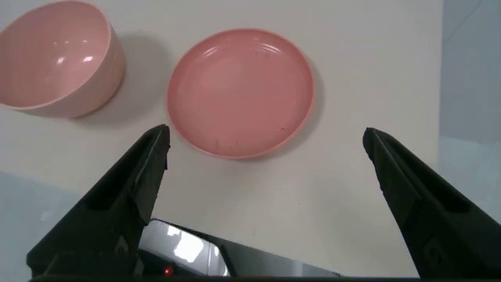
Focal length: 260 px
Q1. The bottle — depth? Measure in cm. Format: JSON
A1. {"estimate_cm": null}

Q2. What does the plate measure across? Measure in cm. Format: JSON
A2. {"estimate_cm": 18.0}

